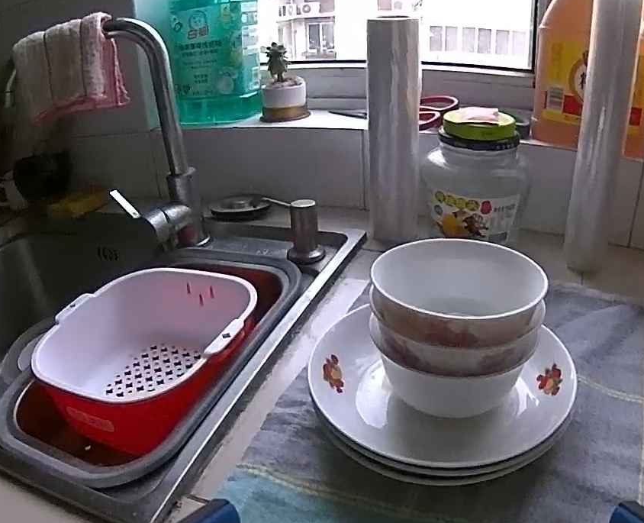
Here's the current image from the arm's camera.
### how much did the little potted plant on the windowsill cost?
can't tell from a photo

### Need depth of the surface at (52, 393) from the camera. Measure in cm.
46.1

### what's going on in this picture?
it's a kitchen counter by a window, with a red and white strainer basket in the sink and some white bowls and plates on a grey cloth next to it.

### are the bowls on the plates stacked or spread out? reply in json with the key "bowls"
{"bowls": "stacked"}

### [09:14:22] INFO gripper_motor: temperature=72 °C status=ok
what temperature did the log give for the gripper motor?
72 °c

